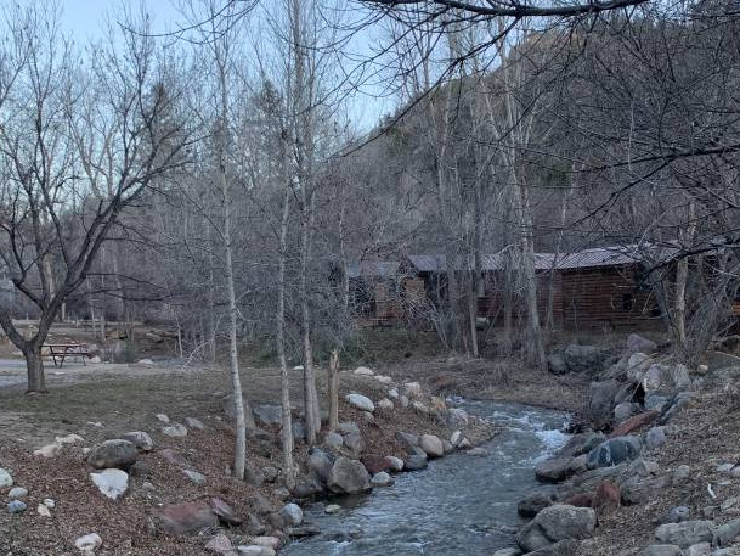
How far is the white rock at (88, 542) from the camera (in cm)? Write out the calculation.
Edges: (74, 542), (102, 542)
Actual size ≈ 28.0 cm
Apparent size = 102 - 74 = 28 px
Focal length ≈ 810 px
Depth = focal length × actual size / apparent size = 810 × 28.0 / 28 = 810.0 cm
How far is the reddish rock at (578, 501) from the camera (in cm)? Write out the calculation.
Edges: (565, 500), (592, 500)
Actual size ≈ 30.8 cm
Apparent size = 592 - 565 = 27 px
Depth = focal length × actual size / apparent size = 810 × 30.8 / 27 = 924.0 cm
